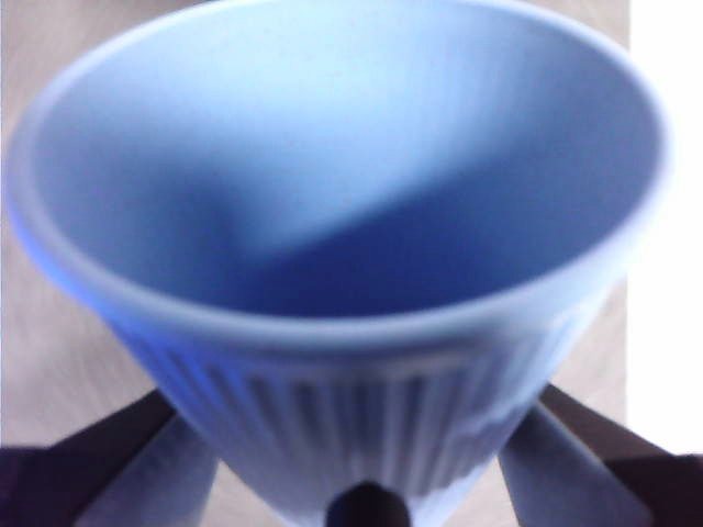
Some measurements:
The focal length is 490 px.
The cup located at (341,253) is how far from the camera, in centimetres?
=> 12.0 cm
The spot at pixel (399,62) is how far from the camera, in centimetres?
=> 9.3 cm
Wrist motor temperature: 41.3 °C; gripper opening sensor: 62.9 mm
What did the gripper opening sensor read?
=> The gripper opening sensor read 62.9 mm.
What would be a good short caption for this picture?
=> Looking down into a blue ribbed cup
ok so the spot at pixel (481,296) and the spot at pixel (655,447), which one is further away from the camera in this shot
=> the spot at pixel (481,296)
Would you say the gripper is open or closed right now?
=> Partly open, with the cup between its fingers
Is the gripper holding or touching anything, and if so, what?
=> It seems to be holding a blue cup
